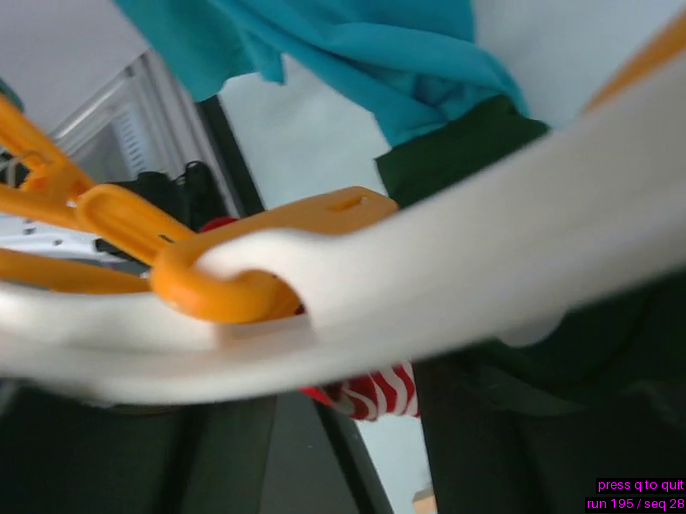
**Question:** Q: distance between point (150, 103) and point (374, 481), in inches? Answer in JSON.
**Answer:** {"result_in": 21.1}

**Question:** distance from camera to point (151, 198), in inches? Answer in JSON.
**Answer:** {"result_in": 15.6}

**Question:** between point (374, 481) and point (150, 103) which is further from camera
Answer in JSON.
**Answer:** {"result": "point (150, 103)"}

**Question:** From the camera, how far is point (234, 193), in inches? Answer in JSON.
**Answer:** {"result_in": 19.5}

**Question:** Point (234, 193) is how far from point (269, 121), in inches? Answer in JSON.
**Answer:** {"result_in": 3.8}

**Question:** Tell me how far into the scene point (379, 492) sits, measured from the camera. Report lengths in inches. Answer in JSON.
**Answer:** {"result_in": 17.2}

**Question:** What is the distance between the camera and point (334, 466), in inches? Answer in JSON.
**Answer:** {"result_in": 18.0}

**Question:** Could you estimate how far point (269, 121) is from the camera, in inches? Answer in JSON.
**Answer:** {"result_in": 19.6}

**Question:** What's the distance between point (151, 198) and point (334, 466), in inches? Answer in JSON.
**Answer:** {"result_in": 13.3}

